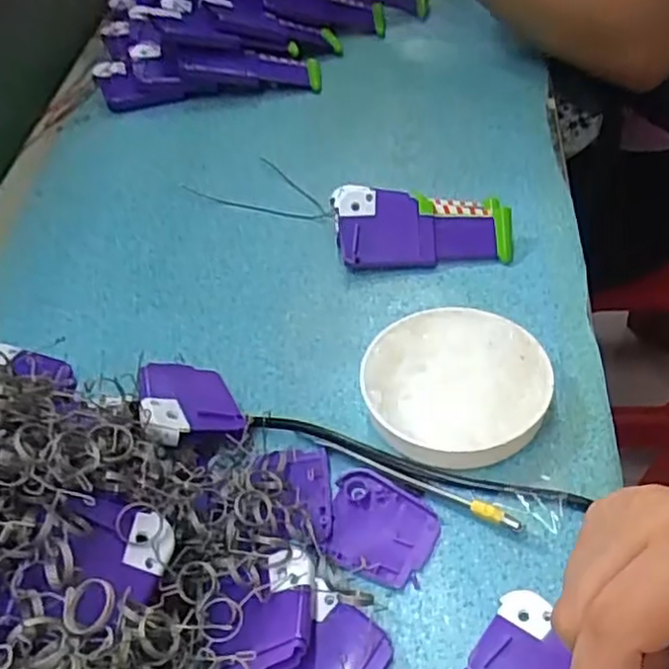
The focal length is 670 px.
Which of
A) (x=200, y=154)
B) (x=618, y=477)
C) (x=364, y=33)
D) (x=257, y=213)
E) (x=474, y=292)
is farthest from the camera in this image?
(x=364, y=33)

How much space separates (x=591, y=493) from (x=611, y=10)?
43.3cm

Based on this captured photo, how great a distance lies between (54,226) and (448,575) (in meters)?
0.399

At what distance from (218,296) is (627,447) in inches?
30.02

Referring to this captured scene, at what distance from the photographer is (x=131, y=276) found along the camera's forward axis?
50.8 cm

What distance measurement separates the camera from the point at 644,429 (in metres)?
0.991

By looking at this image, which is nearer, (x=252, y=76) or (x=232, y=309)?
(x=232, y=309)

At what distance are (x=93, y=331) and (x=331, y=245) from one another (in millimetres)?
168

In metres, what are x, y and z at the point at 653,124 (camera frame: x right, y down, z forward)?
(0.326, -0.212, 0.688)

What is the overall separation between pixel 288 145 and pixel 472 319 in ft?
0.858

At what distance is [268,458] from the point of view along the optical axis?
1.241ft

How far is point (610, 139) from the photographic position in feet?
2.325

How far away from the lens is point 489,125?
609 mm

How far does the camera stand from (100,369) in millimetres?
448

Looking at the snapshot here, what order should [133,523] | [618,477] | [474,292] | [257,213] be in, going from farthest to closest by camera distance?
[257,213] → [474,292] → [618,477] → [133,523]

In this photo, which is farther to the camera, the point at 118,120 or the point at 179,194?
the point at 118,120

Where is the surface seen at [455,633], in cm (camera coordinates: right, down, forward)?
(5.7, 14.3, 29.9)

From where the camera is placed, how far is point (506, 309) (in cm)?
44.7

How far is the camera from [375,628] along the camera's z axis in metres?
0.298

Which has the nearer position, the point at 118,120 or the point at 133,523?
the point at 133,523

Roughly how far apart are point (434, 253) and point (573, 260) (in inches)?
3.95

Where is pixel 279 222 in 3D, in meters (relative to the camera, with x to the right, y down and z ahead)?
(-0.037, -0.078, 0.537)

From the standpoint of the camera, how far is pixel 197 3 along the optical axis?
70.0 cm
